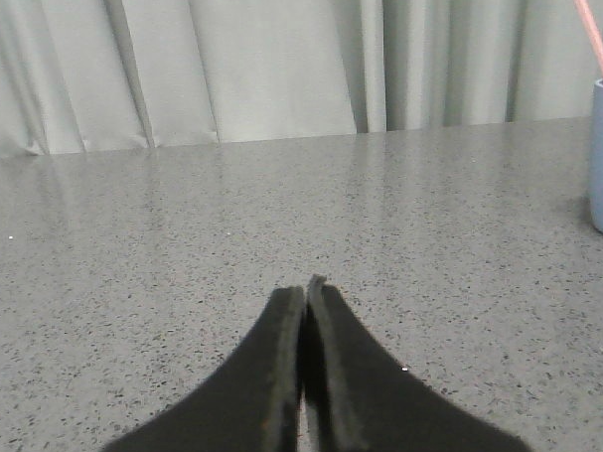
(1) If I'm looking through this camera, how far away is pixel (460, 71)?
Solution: 69.5 cm
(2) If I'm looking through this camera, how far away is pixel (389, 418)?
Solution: 6.6 cm
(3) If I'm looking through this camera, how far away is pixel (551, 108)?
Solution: 70.9 cm
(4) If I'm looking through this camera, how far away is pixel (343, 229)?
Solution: 39.0 cm
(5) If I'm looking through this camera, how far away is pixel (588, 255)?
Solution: 32.7 cm
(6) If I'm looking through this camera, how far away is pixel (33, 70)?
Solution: 63.1 cm
